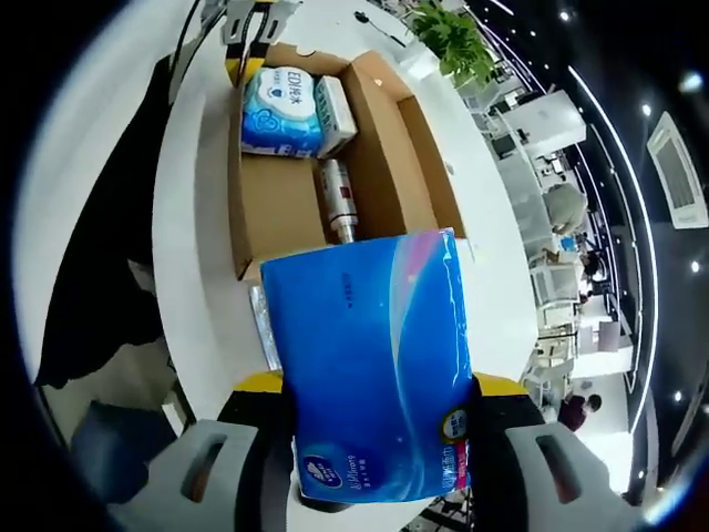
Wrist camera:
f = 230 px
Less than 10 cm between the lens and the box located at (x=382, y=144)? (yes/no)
no
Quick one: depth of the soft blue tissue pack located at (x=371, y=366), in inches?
3.3 in
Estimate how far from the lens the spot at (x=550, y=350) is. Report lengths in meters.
2.811 m
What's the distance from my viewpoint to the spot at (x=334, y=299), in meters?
0.085 m
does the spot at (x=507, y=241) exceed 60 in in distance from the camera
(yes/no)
no
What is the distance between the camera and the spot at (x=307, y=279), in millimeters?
86 mm
